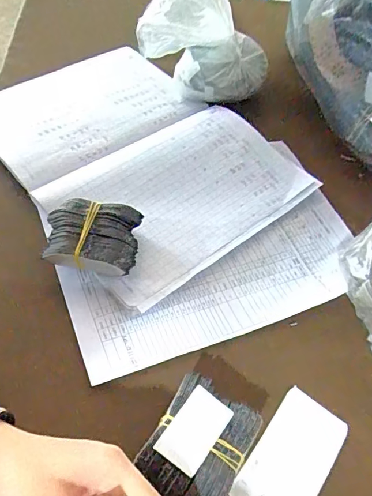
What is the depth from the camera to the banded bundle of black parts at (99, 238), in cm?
37.6
